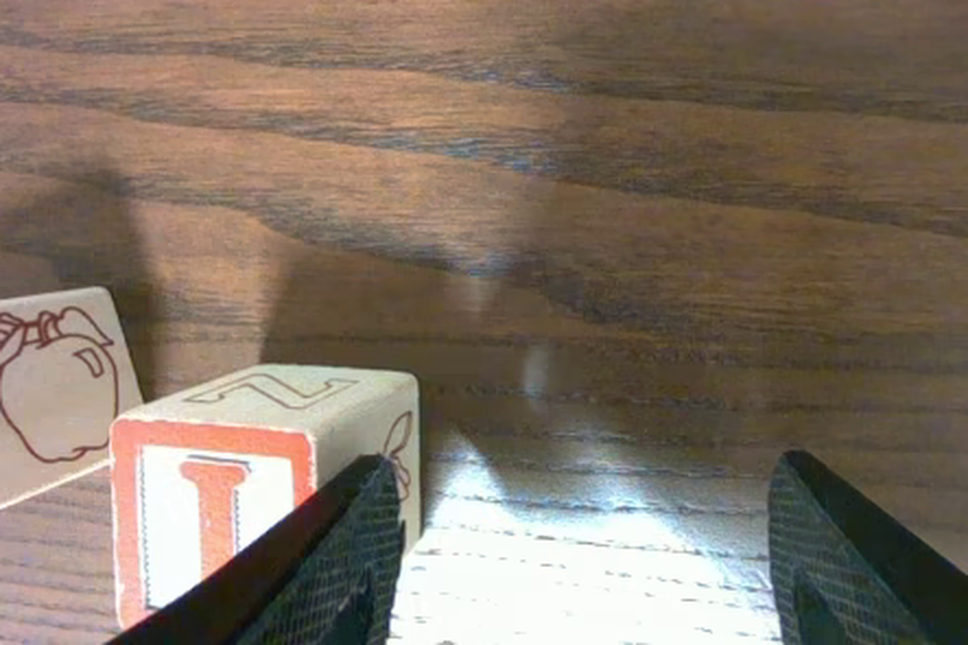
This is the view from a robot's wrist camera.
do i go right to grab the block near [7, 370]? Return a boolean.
False
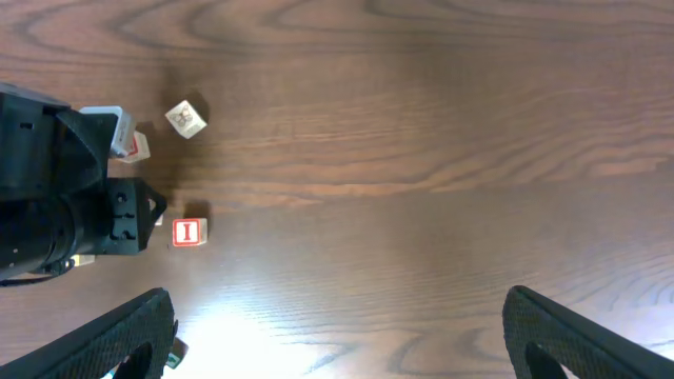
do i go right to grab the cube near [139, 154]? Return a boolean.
False
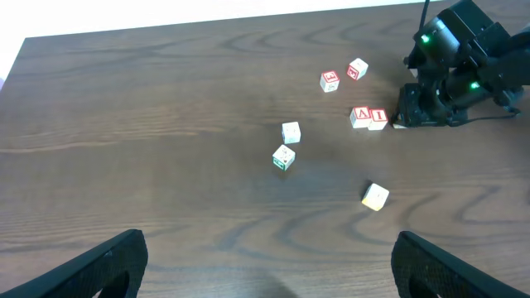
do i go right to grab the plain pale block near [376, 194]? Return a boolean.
True
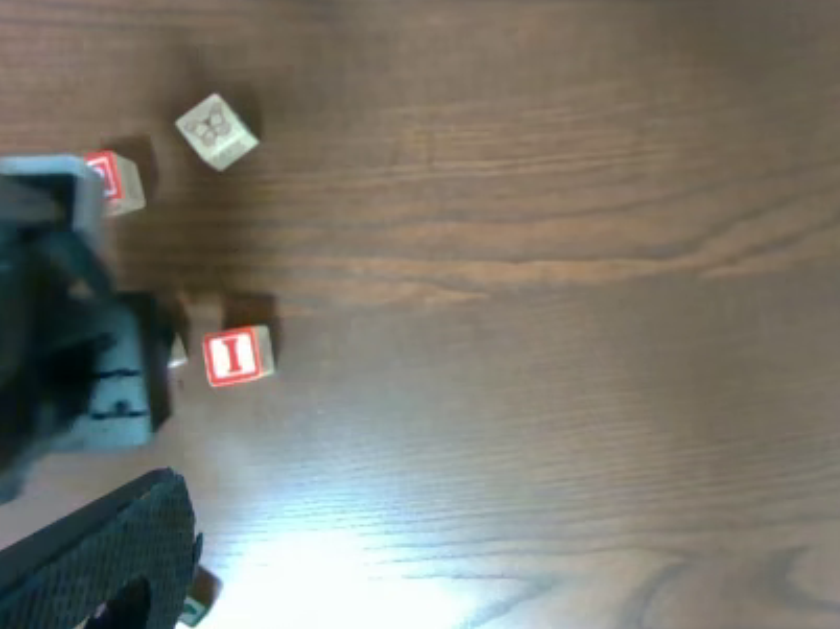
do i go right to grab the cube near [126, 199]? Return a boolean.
False
